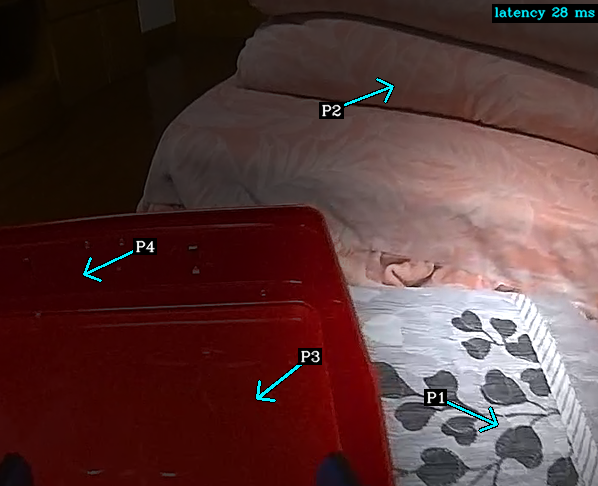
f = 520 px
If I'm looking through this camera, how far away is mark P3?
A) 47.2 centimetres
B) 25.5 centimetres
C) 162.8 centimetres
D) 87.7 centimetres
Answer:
B
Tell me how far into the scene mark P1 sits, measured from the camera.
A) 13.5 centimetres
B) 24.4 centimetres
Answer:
B
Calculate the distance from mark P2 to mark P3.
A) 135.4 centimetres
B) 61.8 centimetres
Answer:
B
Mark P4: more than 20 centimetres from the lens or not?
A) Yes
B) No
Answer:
A
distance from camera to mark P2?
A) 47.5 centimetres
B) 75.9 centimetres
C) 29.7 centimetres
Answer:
B
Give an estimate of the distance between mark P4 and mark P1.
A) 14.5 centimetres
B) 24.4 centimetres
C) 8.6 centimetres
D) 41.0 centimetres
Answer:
B
